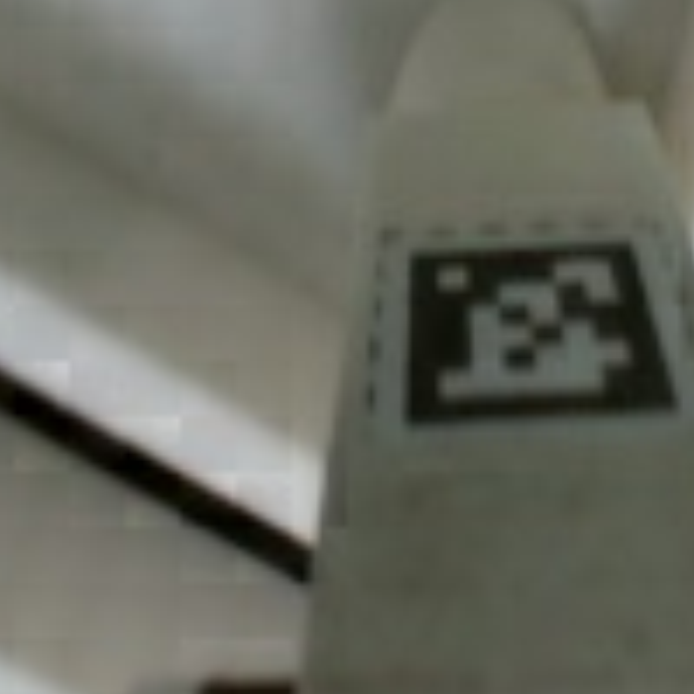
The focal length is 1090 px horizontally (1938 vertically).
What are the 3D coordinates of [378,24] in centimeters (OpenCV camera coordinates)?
(0.4, -2.4, 14.6)

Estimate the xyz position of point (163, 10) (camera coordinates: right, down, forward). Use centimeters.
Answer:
(-2.4, -2.5, 14.8)

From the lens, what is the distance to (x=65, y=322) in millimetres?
142

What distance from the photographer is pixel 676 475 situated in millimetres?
71

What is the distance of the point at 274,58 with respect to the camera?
14.8 centimetres

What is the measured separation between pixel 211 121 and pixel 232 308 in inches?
0.58

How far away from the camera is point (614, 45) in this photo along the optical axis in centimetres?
14.4

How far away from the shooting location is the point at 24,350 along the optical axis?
144 mm

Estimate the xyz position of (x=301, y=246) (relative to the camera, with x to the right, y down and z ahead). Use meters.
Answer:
(-0.006, -0.008, 0.154)

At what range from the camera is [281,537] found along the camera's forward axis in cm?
16.3

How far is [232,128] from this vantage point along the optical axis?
0.496 feet

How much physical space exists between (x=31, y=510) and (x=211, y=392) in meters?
0.03

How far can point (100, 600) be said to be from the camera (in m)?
0.15

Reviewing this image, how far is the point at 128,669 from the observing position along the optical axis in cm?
15.1

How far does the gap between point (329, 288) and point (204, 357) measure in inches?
0.76
